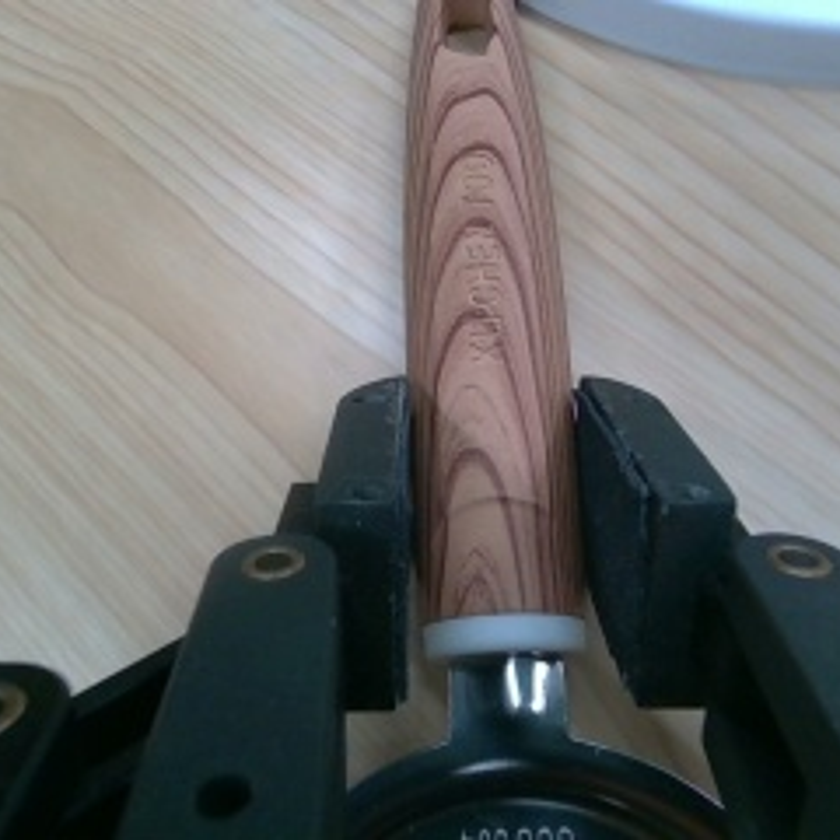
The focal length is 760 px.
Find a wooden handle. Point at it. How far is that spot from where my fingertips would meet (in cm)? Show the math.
Where the fingertips would meet: pixel (509, 464), depth ≈ 11.2 cm
Wooden handle: pixel (484, 299), depth ≈ 9.5 cm
Forward = object depth − fingertip depth = 9.5 − 11.2 = -1.7 cm
Right of the fingertips ≈ -0.4 cm
Down from the fingertips ≈ -2.2 cm
Distance = √(forward² + right² + down²) = √((-1.7)² + (-0.4)² + (-2.2)²) = 2.8 cm
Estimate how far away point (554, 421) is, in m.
0.092
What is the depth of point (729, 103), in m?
0.134
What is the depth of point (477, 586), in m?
0.085
